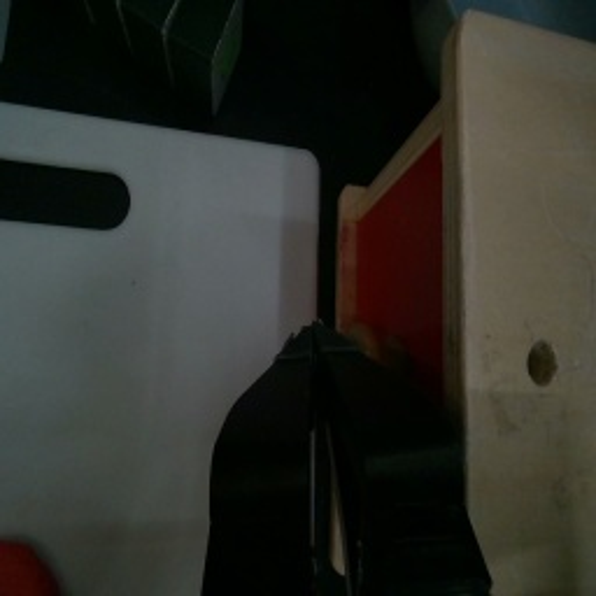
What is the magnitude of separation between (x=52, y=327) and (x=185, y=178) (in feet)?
0.292

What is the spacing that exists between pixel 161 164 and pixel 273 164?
0.063 m

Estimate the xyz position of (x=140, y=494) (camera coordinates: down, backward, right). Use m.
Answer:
(0.073, -0.179, -0.077)

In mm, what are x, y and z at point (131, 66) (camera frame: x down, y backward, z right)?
(-100, -207, -94)

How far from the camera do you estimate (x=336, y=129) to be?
0.747 feet

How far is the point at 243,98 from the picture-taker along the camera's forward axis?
0.715 feet

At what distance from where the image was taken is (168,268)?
0.644 ft

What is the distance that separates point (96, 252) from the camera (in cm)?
19.0

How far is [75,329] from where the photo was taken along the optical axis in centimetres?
18.3

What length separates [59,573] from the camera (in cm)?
16.8

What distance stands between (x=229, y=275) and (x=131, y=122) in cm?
8.5

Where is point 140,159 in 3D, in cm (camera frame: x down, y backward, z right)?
(-5.8, -20.1, -8.6)

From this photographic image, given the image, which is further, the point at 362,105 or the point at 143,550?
the point at 362,105

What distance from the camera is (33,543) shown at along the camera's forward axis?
16.8 cm

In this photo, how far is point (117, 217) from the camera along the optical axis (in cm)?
19.4

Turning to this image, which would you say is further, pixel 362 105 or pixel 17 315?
pixel 362 105

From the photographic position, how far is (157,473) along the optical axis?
18.2 cm

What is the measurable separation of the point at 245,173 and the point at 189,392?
98mm

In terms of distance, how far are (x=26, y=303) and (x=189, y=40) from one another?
0.128m

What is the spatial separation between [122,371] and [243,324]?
64 millimetres
